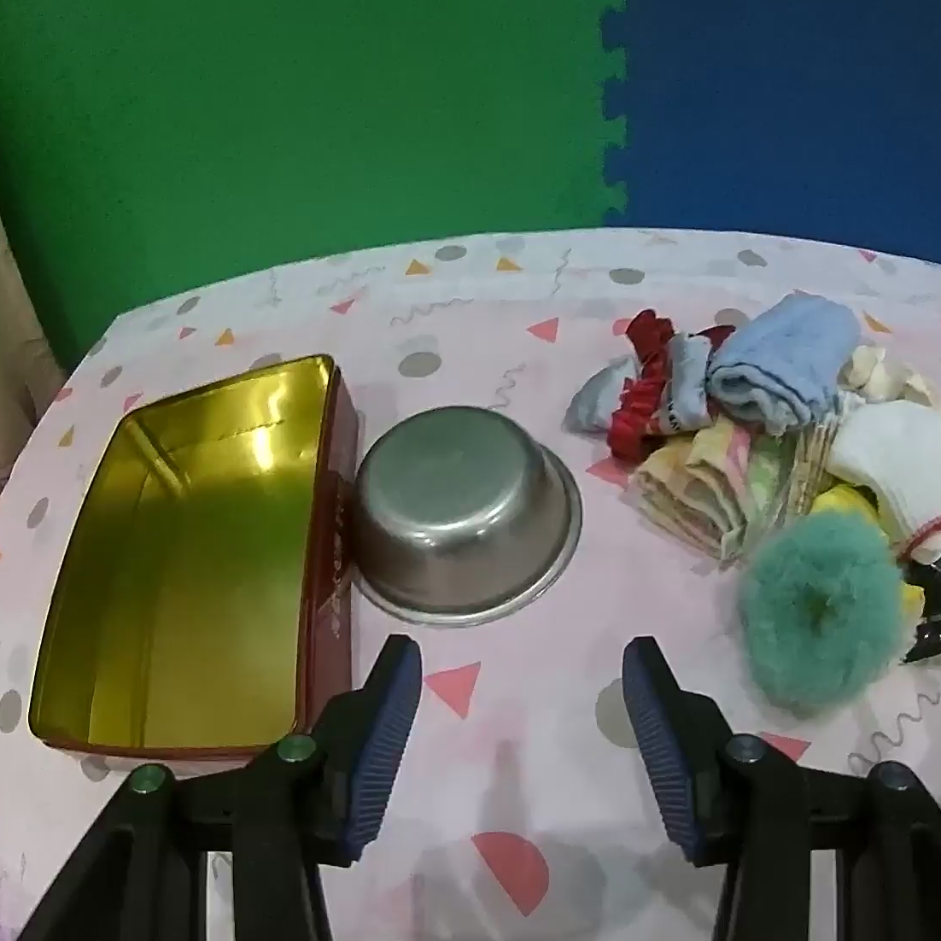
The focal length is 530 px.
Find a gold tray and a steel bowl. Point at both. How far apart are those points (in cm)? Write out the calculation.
Gold tray: at (198, 608), depth ≈ 25.3 cm
Steel bowl: at (464, 515), depth ≈ 23.1 cm
Gap in the image plane ≈ 16.6 cm
Depth gap = 25.3 - 23.1 = 2.2 cm
Total distance = √(gap in the image plane² + depth gap²) = √(16.6² + 2.2²) = 16.7 cm
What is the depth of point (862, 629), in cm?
16.4
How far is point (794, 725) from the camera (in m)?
0.197
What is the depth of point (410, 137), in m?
0.411
